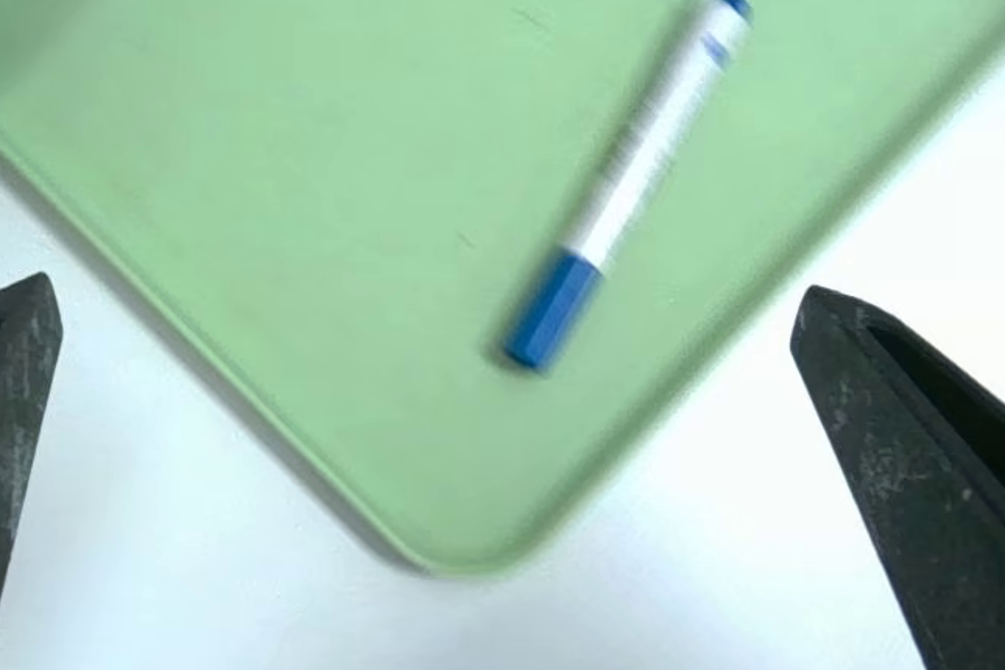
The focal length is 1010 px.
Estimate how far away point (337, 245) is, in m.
0.334
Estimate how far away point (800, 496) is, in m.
0.345
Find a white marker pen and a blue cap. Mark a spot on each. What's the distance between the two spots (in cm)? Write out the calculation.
White marker pen: pixel (719, 25), depth ≈ 33.3 cm
Blue cap: pixel (532, 348), depth ≈ 32.3 cm
Gap across the image ≈ 12.5 cm
Depth gap = 33.3 − 32.3 = 1.0 cm
Total distance = √(gap across the image² + depth gap²) = √(12.5² + 1.0²) = 12.5 cm
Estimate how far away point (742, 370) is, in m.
0.346
